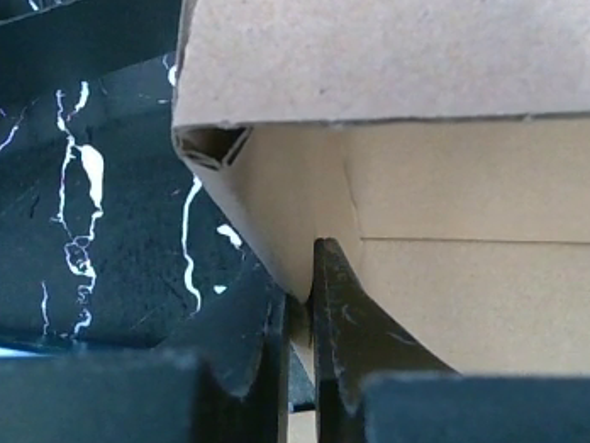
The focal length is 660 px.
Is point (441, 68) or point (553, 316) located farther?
point (553, 316)

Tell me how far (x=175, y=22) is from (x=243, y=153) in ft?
0.49

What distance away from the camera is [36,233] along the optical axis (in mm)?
270

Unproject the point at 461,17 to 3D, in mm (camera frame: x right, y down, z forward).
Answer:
(20, -24, 76)

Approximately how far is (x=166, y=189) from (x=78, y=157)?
41mm

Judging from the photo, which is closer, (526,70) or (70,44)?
(526,70)

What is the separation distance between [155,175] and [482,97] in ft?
0.68

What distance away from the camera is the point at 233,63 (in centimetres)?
7.9

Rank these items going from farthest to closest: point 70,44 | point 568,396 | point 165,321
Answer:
point 165,321 → point 70,44 → point 568,396

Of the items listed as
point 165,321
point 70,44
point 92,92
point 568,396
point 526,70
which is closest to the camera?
point 568,396

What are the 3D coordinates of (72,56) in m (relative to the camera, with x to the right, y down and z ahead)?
(-0.078, -0.058, 0.229)

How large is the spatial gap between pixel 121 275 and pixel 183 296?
27 mm

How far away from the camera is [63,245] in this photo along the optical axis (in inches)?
10.53

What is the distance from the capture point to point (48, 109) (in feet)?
0.91

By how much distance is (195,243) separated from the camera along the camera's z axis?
0.848 ft

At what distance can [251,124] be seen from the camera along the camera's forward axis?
0.08 meters

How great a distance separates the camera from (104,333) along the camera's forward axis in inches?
10.19

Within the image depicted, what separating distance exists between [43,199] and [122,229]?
0.04m

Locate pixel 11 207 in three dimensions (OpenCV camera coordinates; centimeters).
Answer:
(-11.6, -0.6, 27.4)

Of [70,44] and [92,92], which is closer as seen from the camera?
[70,44]

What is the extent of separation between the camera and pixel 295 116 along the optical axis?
0.247 feet

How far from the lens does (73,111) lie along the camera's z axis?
0.906 ft
